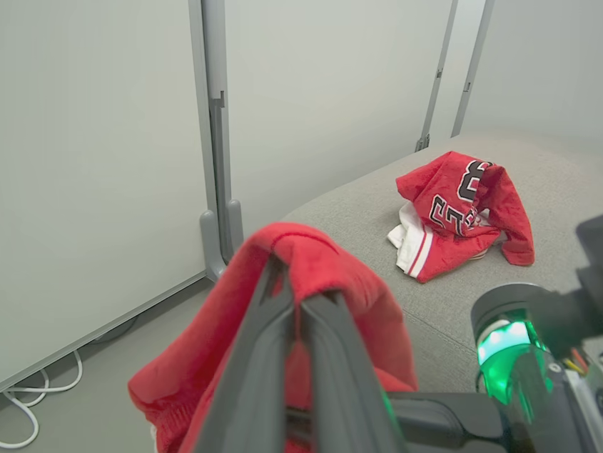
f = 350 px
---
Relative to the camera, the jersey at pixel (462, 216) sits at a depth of 45 cm.
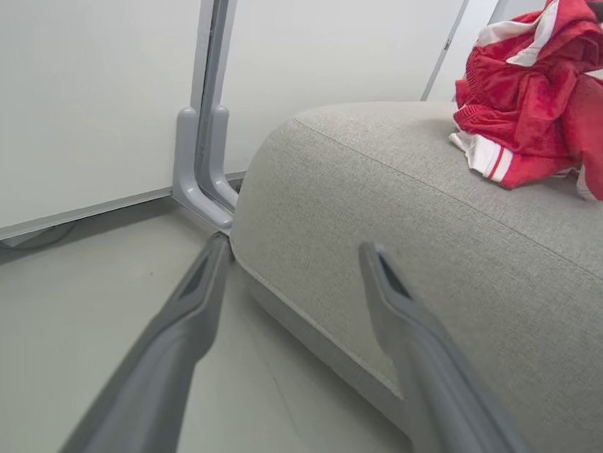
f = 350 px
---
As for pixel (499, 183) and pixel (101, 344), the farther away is pixel (101, 344).
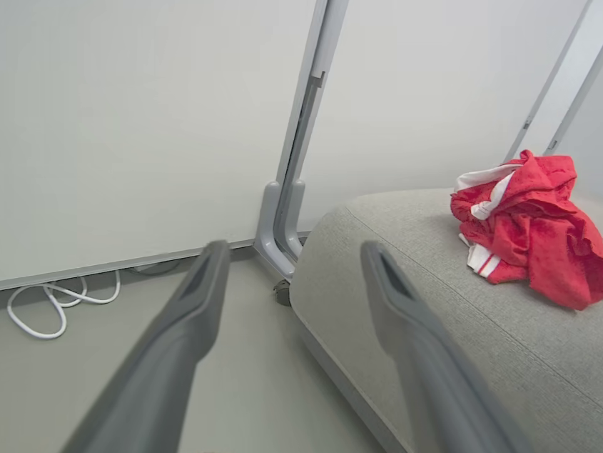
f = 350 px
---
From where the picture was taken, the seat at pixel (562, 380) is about 33 cm away.
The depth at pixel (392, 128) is 98 cm.
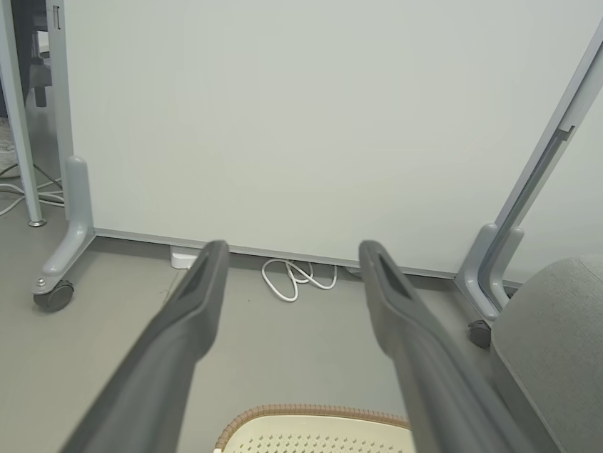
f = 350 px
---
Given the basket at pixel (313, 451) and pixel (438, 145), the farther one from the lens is pixel (438, 145).
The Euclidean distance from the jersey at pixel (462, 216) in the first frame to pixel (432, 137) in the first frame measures 130 cm.
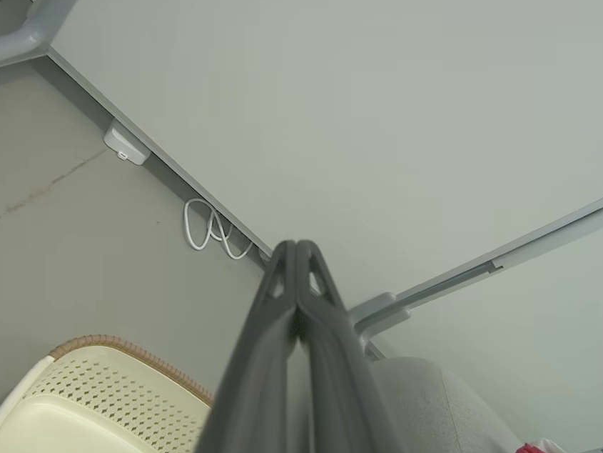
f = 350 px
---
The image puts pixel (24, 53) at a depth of 61 cm.
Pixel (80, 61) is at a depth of 66 cm.
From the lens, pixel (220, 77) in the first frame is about 72 cm away.
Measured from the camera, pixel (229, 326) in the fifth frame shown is 76 cm away.
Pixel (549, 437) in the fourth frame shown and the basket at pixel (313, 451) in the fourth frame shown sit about 37 cm from each other.
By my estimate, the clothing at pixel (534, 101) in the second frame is 33 cm from the camera.
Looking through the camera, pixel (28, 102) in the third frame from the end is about 50 cm away.
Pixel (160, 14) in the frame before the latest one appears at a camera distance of 59 cm.
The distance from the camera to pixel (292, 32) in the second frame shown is 75 cm.
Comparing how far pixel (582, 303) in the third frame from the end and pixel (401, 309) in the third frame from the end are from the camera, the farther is pixel (582, 303) in the third frame from the end.
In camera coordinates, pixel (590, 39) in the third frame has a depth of 116 cm.
